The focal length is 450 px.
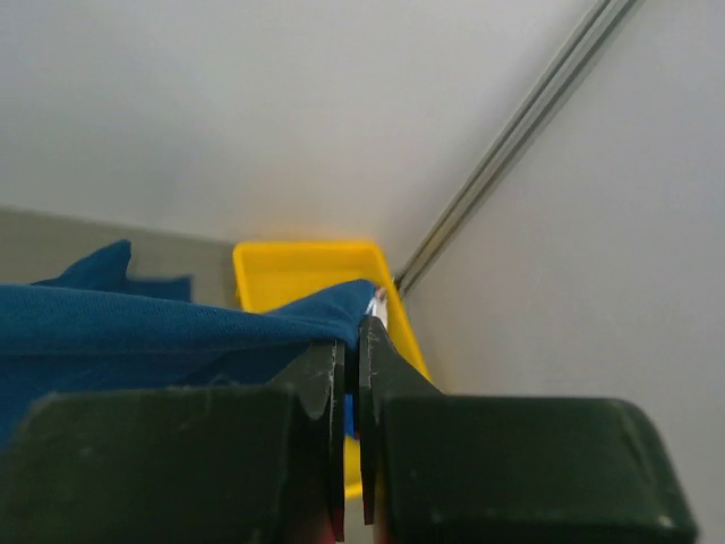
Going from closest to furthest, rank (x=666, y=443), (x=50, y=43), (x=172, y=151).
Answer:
(x=666, y=443)
(x=50, y=43)
(x=172, y=151)

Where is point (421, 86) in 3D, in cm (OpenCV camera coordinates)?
(7.1, -22.7, 54.3)

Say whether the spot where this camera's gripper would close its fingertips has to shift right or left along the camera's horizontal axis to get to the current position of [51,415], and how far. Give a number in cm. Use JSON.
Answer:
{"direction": "left", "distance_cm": 2.1}

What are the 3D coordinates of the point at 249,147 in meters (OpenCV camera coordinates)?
(-0.153, -0.166, 0.592)

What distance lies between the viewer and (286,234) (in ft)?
2.42

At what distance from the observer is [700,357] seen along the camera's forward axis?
353 mm

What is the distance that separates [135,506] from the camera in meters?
0.03

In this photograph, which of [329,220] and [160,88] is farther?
[329,220]

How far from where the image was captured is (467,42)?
1.652 feet

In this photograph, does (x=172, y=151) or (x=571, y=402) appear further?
(x=172, y=151)

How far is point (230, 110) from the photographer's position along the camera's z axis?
0.54 meters

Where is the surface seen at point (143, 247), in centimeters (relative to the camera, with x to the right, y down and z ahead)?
(-33.6, -3.7, 67.0)

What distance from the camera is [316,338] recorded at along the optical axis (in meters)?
0.12

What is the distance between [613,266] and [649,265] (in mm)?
38

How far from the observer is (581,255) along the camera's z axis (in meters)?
0.48

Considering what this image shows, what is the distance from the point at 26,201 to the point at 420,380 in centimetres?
73.9

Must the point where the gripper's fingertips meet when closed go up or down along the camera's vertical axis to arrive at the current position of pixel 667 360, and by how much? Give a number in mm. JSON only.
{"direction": "down", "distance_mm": 58}

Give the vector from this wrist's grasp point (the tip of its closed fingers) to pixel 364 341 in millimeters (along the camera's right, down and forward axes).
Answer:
(3, 0, -36)

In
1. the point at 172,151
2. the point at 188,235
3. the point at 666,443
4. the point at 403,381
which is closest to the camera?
the point at 403,381

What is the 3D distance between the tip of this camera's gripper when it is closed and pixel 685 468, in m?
0.36

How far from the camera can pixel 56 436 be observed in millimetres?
32

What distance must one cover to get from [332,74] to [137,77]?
0.726 ft

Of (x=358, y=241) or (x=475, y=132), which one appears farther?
(x=358, y=241)

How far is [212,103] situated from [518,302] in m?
0.45

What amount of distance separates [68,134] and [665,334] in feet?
2.27

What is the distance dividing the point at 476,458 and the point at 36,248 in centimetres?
74.1

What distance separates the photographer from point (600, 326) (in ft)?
1.45
